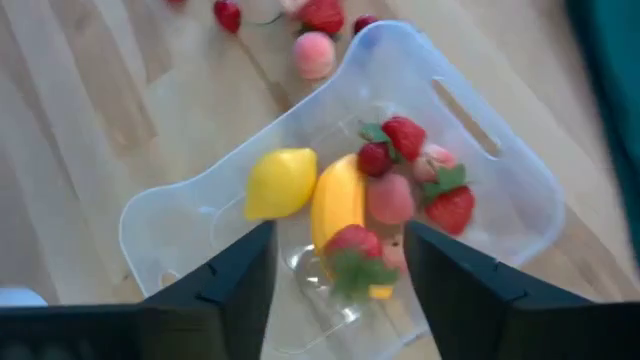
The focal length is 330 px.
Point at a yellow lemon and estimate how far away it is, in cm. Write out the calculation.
Pixel: (281, 182)
Edges: (246, 184), (315, 184)
Span in the image = 315 - 246 = 69 px
Actual span ≈ 4.6 cm
Distance = focal length * actual span / span in the image = 330 * 4.6 / 69 = 22.0 cm
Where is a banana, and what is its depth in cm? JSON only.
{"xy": [339, 201], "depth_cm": 20.6}
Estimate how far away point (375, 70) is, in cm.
25.7
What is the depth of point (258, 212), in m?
0.218
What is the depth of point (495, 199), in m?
0.227
